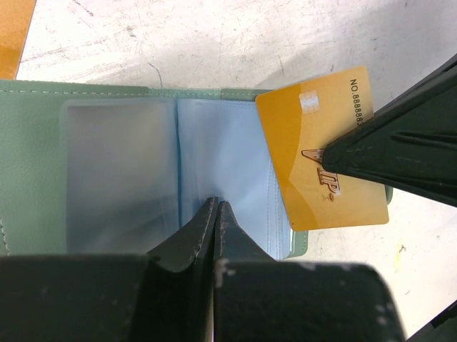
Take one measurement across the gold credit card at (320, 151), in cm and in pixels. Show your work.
True span: about 8.1 cm
Edge pixels: (310, 80), (332, 226)
Span in pixels = sqrt((332 - 310)^2 + (226 - 80)^2) = 148 px
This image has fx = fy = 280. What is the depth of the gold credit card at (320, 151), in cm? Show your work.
Depth = focal length * true span / span in pixels = 280 * 8.1 / 148 = 15.3 cm
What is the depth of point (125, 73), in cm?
12.7
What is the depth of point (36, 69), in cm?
11.4
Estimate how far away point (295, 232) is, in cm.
18.3
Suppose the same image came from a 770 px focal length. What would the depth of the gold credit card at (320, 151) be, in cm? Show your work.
Depth = focal length * true span / span in pixels = 770 * 8.1 / 148 = 42.1 cm
